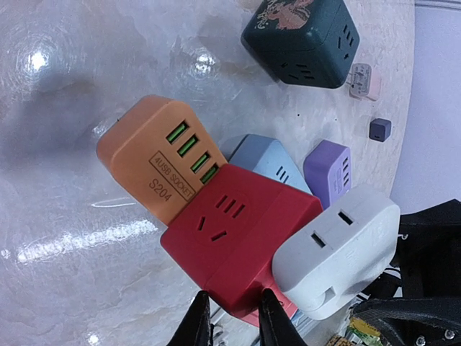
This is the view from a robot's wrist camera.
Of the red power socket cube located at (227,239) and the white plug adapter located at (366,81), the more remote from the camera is the white plug adapter.
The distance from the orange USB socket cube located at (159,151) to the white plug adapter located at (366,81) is 10.3 inches.
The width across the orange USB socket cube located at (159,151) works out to 2.2 inches.
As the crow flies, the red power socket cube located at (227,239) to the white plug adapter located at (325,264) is 1.7 inches.
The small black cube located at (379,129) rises 1.1 inches from the table.
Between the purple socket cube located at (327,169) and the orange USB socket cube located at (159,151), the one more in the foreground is the orange USB socket cube.
